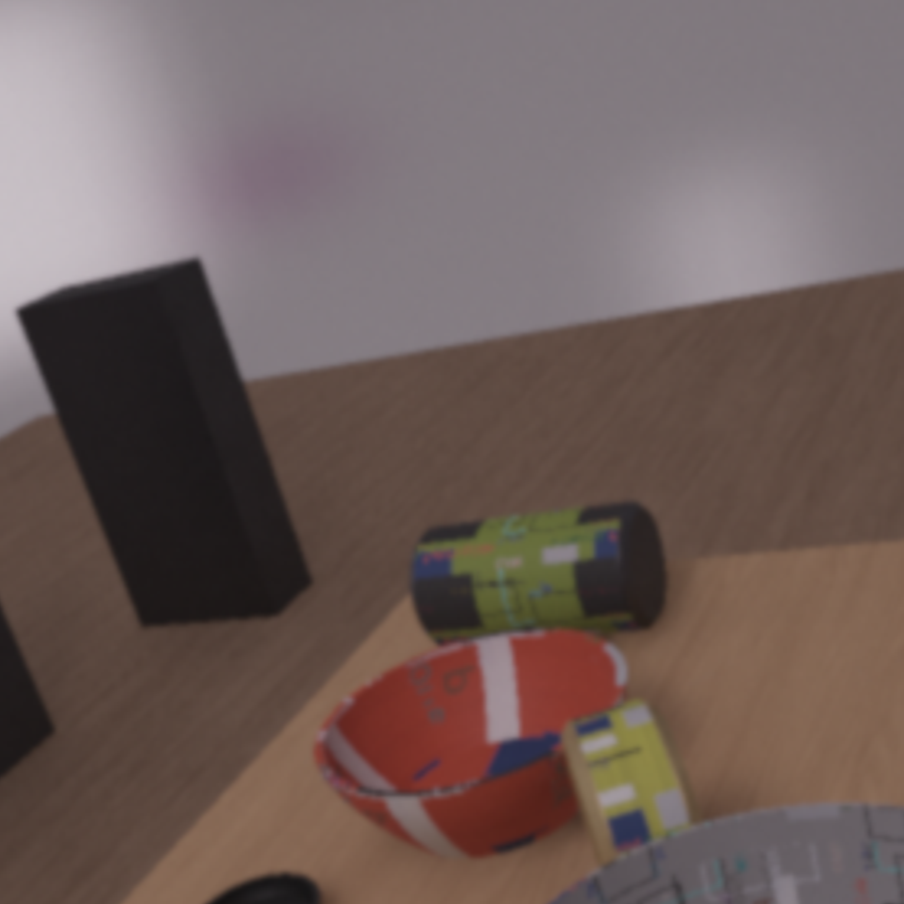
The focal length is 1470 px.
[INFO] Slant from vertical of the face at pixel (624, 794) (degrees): 48 deg
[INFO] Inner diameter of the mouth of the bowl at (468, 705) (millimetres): 129 mm
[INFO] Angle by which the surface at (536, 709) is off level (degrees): 56 deg
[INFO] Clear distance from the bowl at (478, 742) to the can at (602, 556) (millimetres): 62 mm
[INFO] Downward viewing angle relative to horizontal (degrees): 16 deg
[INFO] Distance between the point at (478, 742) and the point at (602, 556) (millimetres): 115 mm
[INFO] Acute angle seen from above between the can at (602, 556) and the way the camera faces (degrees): 64 deg
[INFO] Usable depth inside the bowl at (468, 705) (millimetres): 42 mm
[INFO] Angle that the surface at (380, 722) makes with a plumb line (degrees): 25 deg
